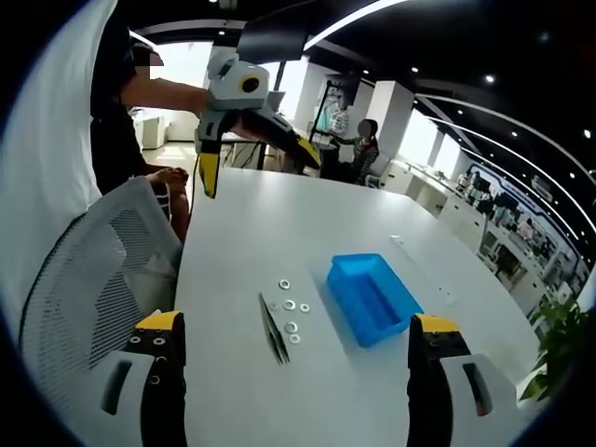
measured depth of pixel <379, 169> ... 252.0 cm
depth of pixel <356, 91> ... 149.2 cm
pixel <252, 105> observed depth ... 22.9 cm
